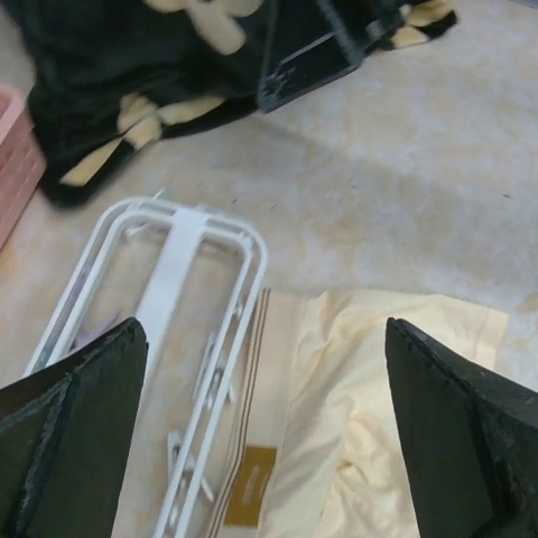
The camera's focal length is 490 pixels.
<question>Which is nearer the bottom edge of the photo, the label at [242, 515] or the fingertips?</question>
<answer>the label at [242, 515]</answer>
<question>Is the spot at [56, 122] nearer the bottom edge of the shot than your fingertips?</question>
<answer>no</answer>
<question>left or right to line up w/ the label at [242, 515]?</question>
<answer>left</answer>
